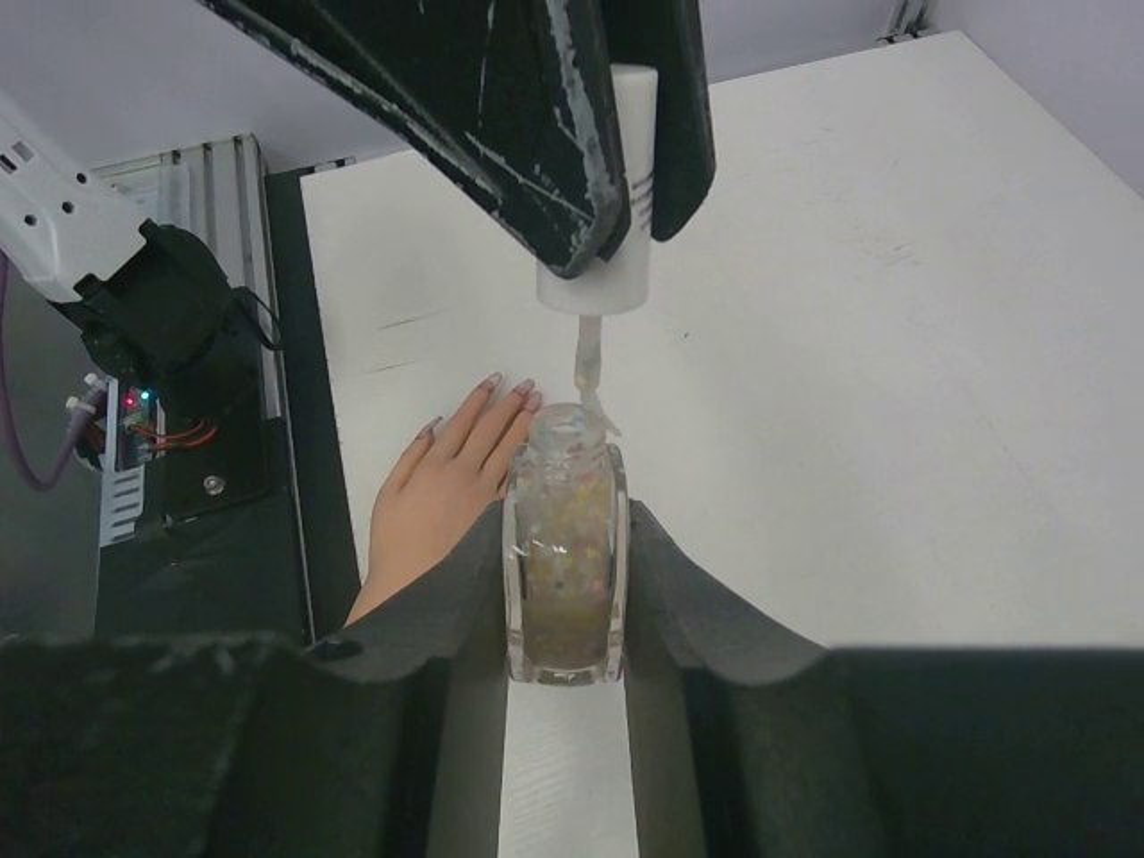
est. length of the bottle seen at (565,501) = 0.047m
the bottle seen at (565,501) width (real) = 0.020m
3D distance between the bottle seen at (565,501) and the white cylindrical cap seen at (614,286) = 0.037m
